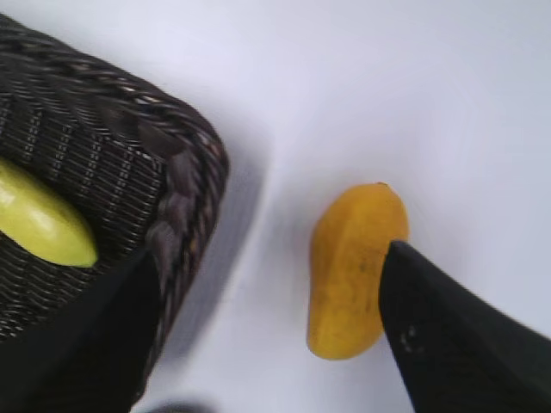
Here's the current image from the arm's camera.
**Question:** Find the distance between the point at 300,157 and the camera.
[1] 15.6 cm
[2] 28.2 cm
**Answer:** [2]

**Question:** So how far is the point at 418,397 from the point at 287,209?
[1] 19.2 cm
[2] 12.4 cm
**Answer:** [1]

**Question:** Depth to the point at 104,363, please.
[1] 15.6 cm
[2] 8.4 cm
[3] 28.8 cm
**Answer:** [2]

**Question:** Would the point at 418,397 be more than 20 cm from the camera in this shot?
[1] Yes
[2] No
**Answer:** [2]

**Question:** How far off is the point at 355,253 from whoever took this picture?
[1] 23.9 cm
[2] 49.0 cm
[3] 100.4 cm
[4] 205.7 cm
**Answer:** [1]

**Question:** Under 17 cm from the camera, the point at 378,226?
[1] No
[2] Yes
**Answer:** [1]

